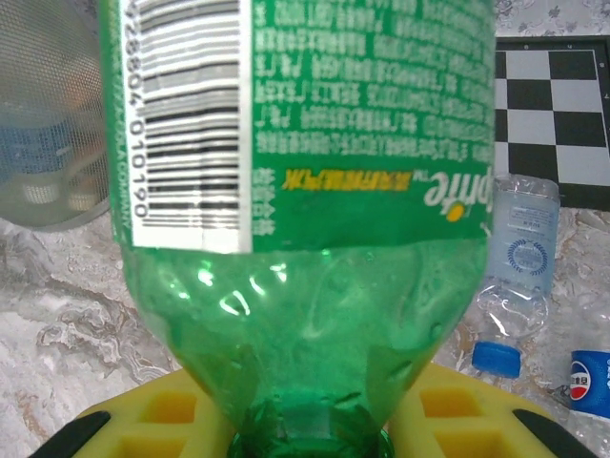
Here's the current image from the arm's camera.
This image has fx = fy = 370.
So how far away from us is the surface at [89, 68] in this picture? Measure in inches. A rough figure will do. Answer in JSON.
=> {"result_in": 14}
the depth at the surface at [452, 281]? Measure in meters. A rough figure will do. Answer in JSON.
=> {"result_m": 0.06}
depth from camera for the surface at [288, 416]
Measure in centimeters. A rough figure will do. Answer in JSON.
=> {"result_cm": 6}
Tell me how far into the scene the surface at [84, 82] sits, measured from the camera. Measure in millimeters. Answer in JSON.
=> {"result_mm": 354}
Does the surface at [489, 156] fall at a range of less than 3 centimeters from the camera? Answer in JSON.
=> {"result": false}
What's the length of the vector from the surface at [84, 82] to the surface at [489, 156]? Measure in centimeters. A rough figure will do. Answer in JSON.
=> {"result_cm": 40}
